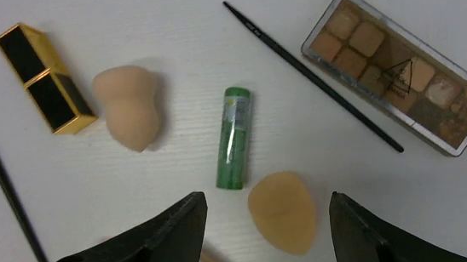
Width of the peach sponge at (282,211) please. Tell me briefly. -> Best guess: 3.9 cm.
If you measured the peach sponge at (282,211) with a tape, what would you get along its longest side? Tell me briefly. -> Looks like 5.7 cm.
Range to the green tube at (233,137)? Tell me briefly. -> Looks like 21.8 cm.
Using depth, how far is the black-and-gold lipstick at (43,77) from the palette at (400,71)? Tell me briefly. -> Around 23.4 cm, point to point.
